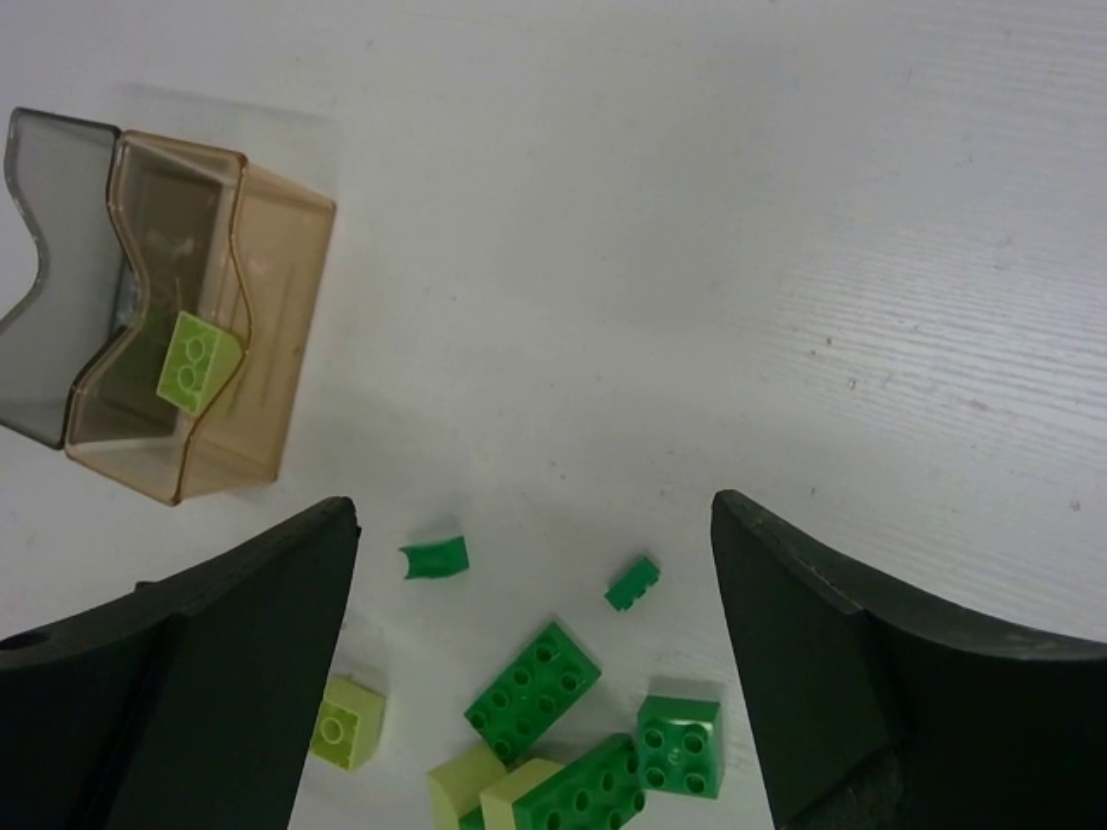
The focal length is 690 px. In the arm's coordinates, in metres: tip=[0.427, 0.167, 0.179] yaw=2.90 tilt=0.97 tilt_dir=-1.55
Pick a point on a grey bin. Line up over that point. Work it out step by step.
Grey bin: pixel (52, 312)
Going straight down, the gripper lands at: (672, 480)
Error right in the picture ≈ -0.341 m
Error up in the picture ≈ 0.093 m
Picture right, in the arm's axes = (cos(yaw), sin(yaw)) = (cos(2.90), sin(2.90)) = (-0.971, 0.239)
Picture up, in the arm's axes = (-sin(yaw), cos(yaw)) = (-0.239, -0.971)
Move = error right × picture right + error up × picture up = -0.341 × (-0.971, 0.239) + 0.093 × (-0.239, -0.971) = (0.309, -0.172) m
Target = tip + move = (0.427, 0.167) + (0.309, -0.172) = (0.736, -0.005) m
Distance to move = √(0.309² + (-0.172)²) = 0.354 m
Lined up before the move (within 0.02 m)? 0.354 ≥ 0.02, so no
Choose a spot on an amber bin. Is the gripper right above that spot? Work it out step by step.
Amber bin: pixel (277, 260)
Going straight down, the gripper lands at: (672, 480)
Error right in the picture ≈ -0.187 m
Error up in the picture ≈ 0.107 m
Picture right, in the arm's axes = (cos(yaw), sin(yaw)) = (cos(2.90), sin(2.90)) = (-0.971, 0.239)
Picture up, in the arm's axes = (-sin(yaw), cos(yaw)) = (-0.239, -0.971)
Move = error right × picture right + error up × picture up = -0.187 × (-0.971, 0.239) + 0.107 × (-0.239, -0.971) = (0.156, -0.149) m
Target = tip + move = (0.427, 0.167) + (0.156, -0.149) = (0.583, 0.018) m
Distance to move = √(0.156² + (-0.149)²) = 0.216 m
Lined up (within 0.02 m)? 0.216 ≥ 0.02, so no
